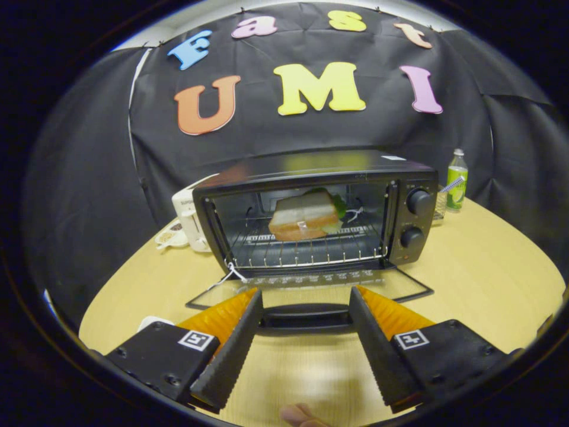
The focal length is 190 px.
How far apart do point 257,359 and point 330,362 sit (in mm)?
84

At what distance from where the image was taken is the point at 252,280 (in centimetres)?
29.4

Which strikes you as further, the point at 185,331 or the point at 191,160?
the point at 191,160

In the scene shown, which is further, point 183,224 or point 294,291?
point 183,224

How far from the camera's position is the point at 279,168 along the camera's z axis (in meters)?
0.261

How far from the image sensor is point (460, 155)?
320 mm

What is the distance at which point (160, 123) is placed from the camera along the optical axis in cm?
66.1

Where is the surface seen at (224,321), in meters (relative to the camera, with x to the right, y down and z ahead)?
(-0.038, 0.073, 0.096)

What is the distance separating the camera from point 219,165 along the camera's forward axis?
72.7cm

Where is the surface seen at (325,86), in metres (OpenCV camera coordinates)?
(0.143, -0.595, 0.616)

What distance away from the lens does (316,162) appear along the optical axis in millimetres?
282

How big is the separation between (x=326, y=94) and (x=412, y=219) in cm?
69.6

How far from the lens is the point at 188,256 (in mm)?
389

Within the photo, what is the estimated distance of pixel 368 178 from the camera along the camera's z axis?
0.200 meters

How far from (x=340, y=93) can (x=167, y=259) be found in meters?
0.864

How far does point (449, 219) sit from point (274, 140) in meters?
0.654

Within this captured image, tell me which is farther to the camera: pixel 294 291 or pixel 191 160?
pixel 191 160

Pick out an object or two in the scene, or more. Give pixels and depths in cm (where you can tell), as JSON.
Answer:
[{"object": "black toaster oven", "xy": [320, 207], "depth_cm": 30.2}, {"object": "wooden table", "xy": [485, 279]}, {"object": "white appliance", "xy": [189, 223], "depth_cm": 35.9}, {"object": "wire rack", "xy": [302, 249]}, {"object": "green-labelled bottle", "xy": [457, 179], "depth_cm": 27.8}]
